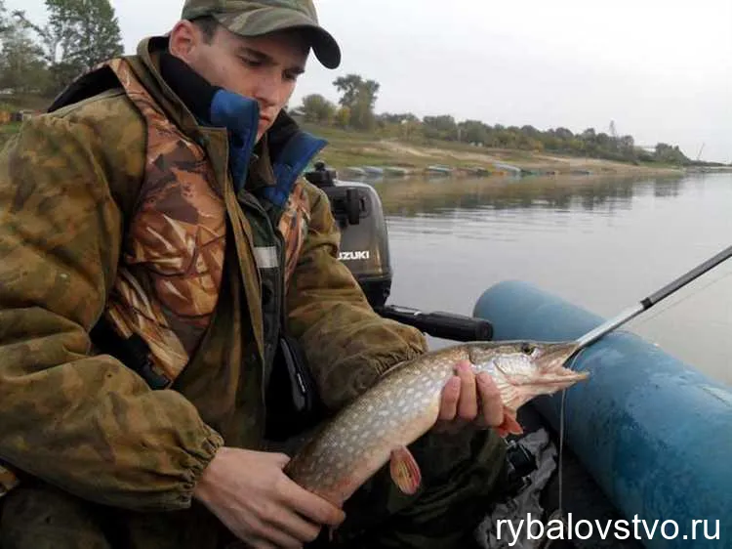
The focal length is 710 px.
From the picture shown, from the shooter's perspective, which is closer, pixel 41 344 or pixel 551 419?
pixel 41 344

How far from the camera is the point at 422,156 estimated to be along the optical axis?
75.4 metres

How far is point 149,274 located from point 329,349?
2.78 feet

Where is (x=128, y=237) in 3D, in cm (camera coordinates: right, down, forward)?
(-70, -11, 209)

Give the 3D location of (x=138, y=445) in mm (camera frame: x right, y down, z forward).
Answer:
(-574, 432, 1786)

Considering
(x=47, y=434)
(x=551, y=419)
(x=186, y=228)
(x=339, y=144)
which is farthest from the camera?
(x=339, y=144)

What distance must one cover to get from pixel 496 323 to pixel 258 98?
2.74 meters

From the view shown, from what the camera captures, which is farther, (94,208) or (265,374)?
(265,374)

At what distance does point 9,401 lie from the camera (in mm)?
1698

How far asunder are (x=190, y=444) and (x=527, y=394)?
123 centimetres

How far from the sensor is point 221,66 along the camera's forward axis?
234 cm

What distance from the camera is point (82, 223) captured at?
6.18 feet

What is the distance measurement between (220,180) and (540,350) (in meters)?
1.29

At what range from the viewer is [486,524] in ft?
9.54

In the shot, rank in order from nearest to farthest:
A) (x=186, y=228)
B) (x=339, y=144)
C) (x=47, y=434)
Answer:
1. (x=47, y=434)
2. (x=186, y=228)
3. (x=339, y=144)

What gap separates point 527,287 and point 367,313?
222cm

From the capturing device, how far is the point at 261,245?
2.43 metres

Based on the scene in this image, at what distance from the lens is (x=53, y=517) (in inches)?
76.7

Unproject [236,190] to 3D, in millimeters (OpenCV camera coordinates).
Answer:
(-429, -277, 2352)

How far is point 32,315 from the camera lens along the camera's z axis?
1.75 meters

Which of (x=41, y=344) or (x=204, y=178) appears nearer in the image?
(x=41, y=344)

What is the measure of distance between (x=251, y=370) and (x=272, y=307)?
0.23 metres

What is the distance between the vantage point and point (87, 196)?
191 centimetres
